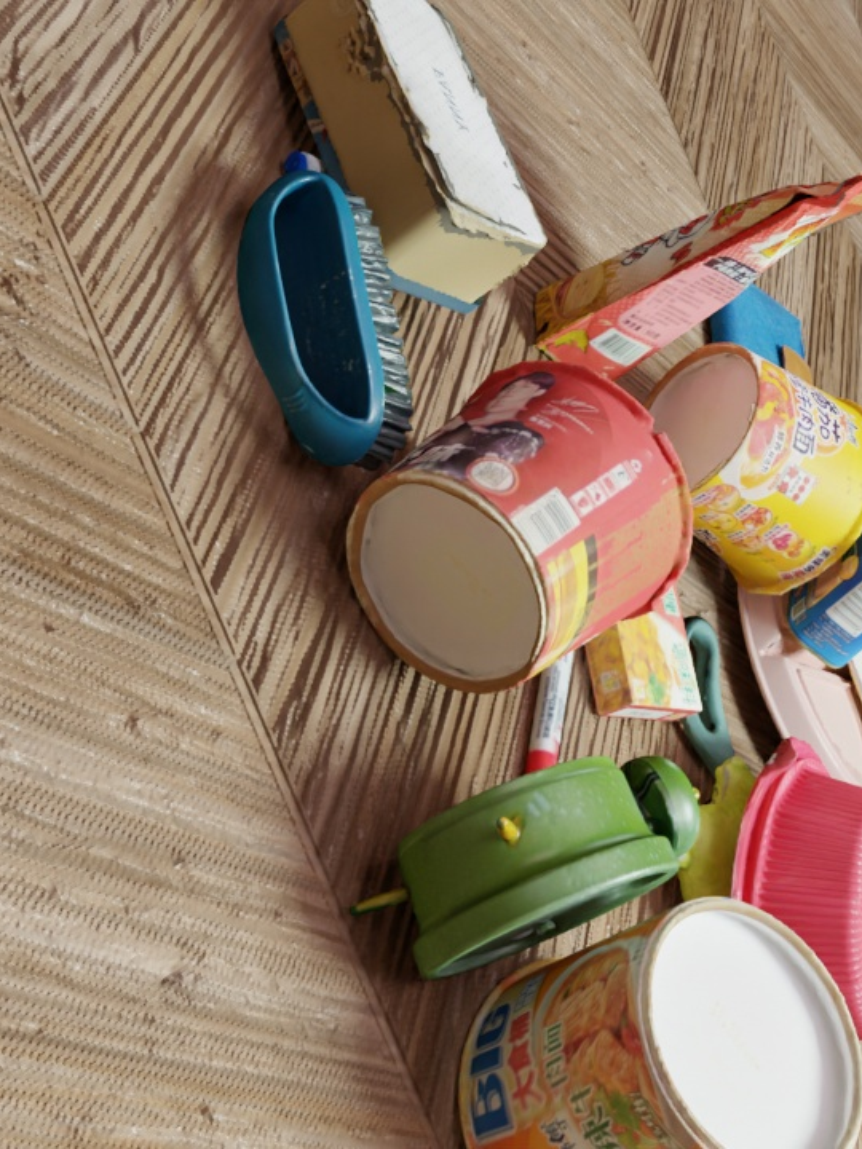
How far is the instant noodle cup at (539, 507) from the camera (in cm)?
67.3
